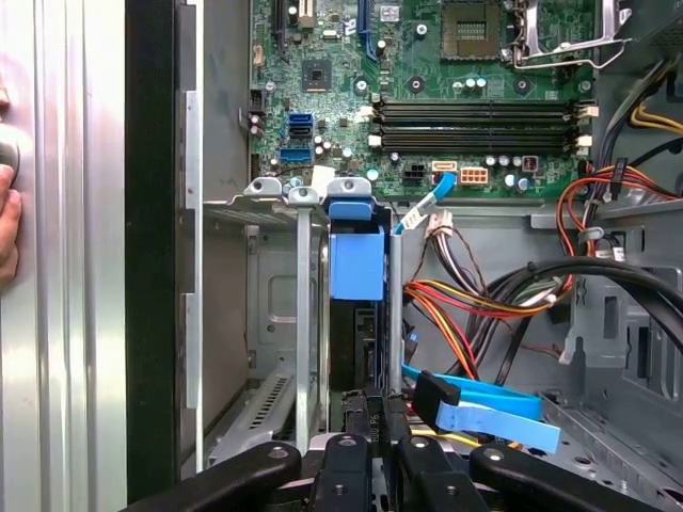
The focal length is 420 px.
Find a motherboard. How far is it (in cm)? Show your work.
Pixel: (397, 93)
Opposite edges: (250, 99), (590, 99)
Apparent size = 590 − 250 = 340 px
Actual size ≈ 24.6 cm
Depth = focal length × actual size / apparent size = 420 × 24.6 / 340 = 30.4 cm
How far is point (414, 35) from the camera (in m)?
0.31
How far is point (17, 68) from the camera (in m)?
0.34
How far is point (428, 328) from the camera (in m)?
0.32
